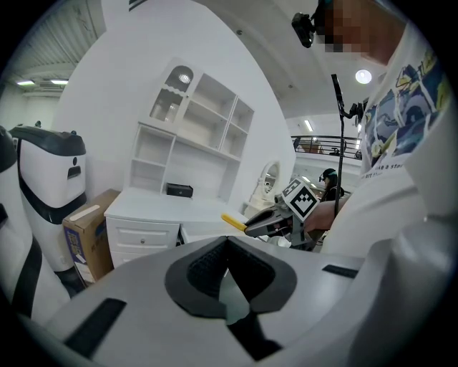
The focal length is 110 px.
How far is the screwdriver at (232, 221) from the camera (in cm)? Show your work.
Physical size ≈ 7.4 cm
Endpoints: (221, 214), (245, 229)
Size in pixels = sqrt((245 - 221)^2 + (229 - 214)^2) = 28 px
Distance = focal length * physical size / size in pixels = 110 * 7.4 / 28 = 29.1 cm
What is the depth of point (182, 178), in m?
1.023
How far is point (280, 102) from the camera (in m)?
4.011
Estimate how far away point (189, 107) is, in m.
0.804
